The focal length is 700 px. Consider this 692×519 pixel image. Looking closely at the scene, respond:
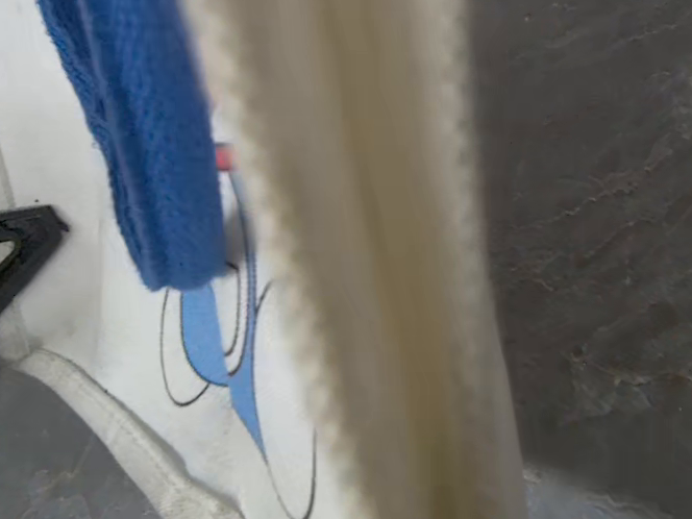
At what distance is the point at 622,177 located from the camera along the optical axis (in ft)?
0.724

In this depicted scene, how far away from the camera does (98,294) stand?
0.300 meters

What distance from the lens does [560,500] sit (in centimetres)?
21.0

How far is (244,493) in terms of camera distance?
0.265m

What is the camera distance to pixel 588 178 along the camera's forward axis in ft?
0.758

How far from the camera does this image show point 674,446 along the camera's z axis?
0.187 m

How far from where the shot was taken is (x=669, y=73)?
0.216 meters

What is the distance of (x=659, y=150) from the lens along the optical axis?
0.699 ft

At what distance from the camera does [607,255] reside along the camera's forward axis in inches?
8.57
